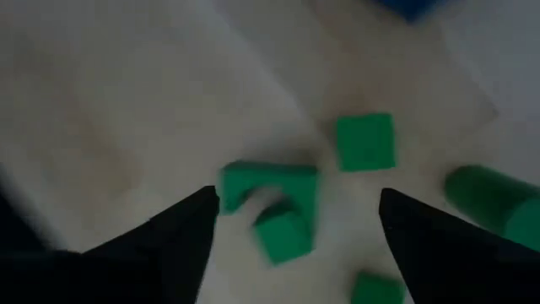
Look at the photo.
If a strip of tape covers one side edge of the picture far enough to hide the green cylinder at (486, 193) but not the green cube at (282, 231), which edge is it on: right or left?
right
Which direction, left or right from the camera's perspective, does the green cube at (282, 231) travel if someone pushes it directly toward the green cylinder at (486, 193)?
right
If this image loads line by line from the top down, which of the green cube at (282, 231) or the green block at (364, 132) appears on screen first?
the green block
